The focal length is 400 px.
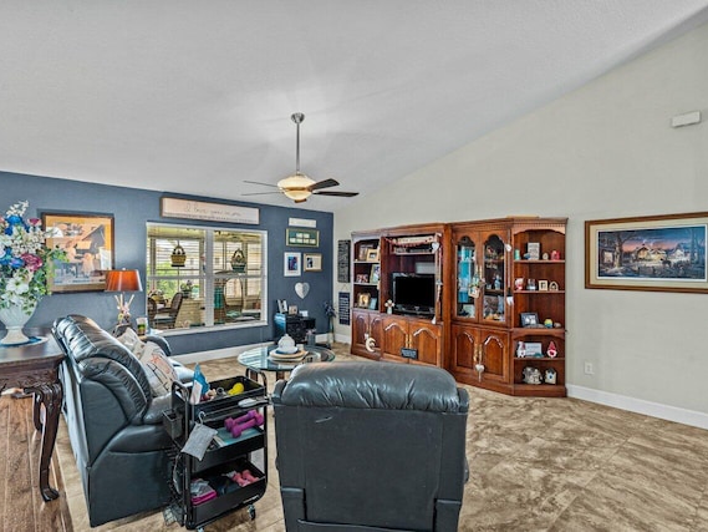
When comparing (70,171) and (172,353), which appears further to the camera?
(172,353)

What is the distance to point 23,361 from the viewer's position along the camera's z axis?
2.19 m

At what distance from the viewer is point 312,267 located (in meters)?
7.08

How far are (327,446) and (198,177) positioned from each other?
430 centimetres

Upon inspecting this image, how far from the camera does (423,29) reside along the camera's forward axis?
3013 millimetres

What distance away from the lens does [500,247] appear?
4.83m

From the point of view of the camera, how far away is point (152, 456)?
89.0 inches

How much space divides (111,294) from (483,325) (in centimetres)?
458

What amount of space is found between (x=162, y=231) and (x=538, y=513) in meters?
5.29

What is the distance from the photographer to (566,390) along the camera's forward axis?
4.51m

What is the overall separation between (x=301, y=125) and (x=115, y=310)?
326 cm

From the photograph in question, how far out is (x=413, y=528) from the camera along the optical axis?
1.67 metres

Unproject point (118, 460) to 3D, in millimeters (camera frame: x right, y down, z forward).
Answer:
(-1280, 1056, 2164)

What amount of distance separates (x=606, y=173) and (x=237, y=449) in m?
4.34

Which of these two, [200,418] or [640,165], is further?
[640,165]

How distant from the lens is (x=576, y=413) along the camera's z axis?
403cm

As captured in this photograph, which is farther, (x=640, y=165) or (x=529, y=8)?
(x=640, y=165)

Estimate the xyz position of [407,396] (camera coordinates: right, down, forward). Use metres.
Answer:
(0.20, 0.50, 1.54)

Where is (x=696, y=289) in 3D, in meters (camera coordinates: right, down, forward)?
(3.13, 0.22, 3.75)

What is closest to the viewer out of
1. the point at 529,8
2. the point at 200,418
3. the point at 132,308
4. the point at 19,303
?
the point at 200,418

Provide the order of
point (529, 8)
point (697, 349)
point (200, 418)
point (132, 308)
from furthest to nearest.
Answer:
1. point (132, 308)
2. point (697, 349)
3. point (529, 8)
4. point (200, 418)

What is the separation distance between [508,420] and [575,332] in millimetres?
1427

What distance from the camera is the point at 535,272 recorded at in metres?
4.81
